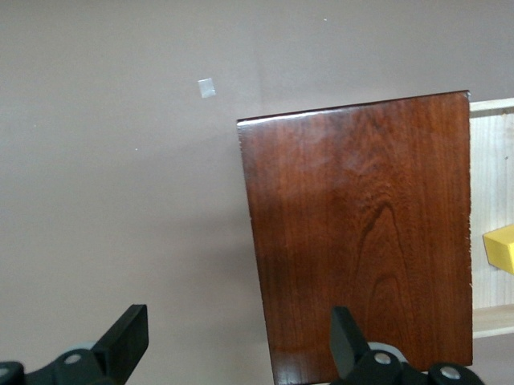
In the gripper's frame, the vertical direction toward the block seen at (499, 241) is down.
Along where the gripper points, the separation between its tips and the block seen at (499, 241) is 271 millimetres.
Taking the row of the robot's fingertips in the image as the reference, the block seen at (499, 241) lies above it.
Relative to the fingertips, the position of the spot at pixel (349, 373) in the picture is lower.
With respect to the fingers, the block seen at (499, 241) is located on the right.
